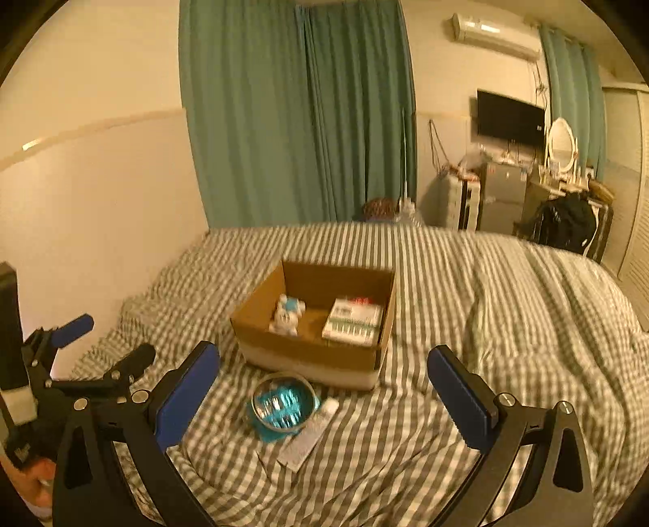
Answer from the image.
the camera and the spot at pixel (191,283) more than 80 centimetres apart?
=> no
Measure the spot at pixel (121,350) to the spot at pixel (299,131), straight line. Tell me briefly.
=> approx 196.8 centimetres
What distance is the spot at pixel (299,131) from the camera at? Tell me briefly.
=> The camera is 183.2 centimetres from the spot at pixel (299,131).
Let me know whether the spot at pixel (368,322) is farther from the camera than 50 centimetres.
=> no
